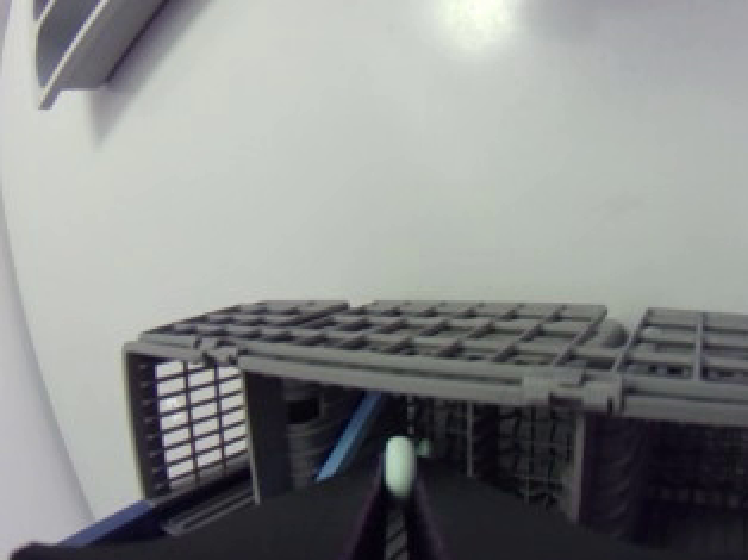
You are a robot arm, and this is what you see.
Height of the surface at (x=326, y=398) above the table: 8.0 centimetres
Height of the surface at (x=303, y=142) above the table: 0.0 centimetres
